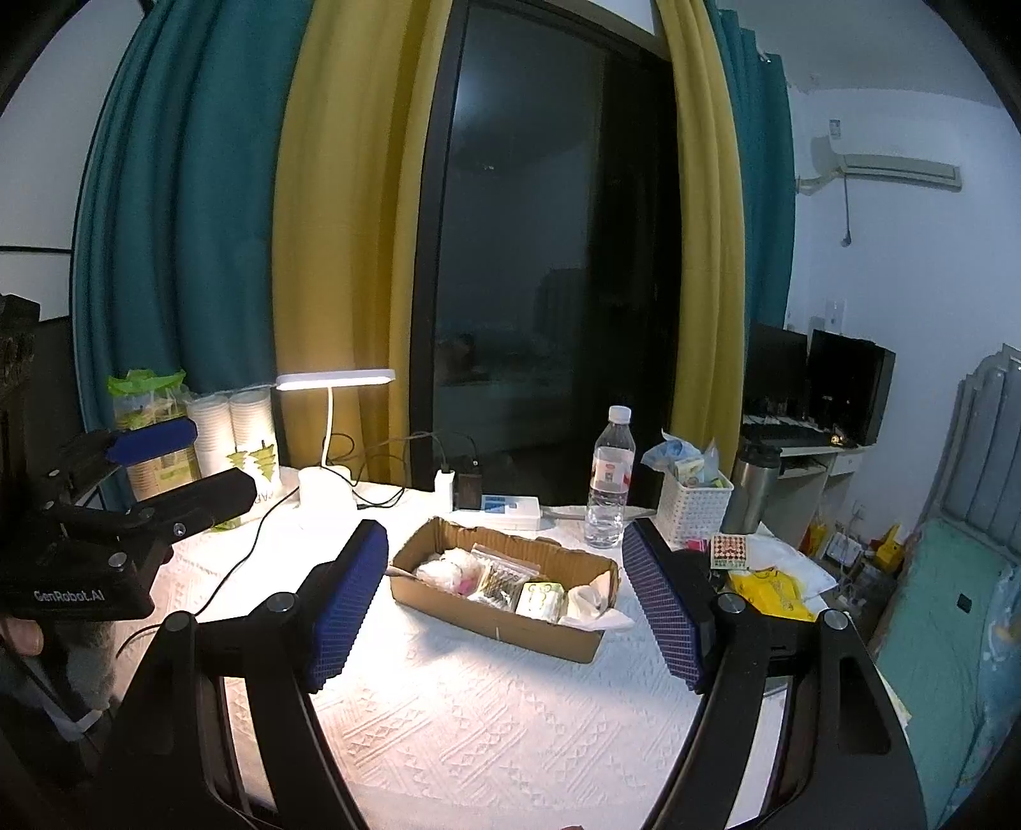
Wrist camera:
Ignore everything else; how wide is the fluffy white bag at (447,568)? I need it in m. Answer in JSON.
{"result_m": 0.063}
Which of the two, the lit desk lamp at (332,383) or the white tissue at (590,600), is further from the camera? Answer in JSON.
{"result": "lit desk lamp"}
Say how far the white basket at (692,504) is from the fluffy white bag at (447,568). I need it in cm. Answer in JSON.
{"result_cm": 38.5}
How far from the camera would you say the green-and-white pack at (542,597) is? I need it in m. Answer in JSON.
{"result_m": 0.406}
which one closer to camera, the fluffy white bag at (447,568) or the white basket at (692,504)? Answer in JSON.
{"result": "fluffy white bag"}
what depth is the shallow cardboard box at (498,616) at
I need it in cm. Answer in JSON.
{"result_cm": 38.2}
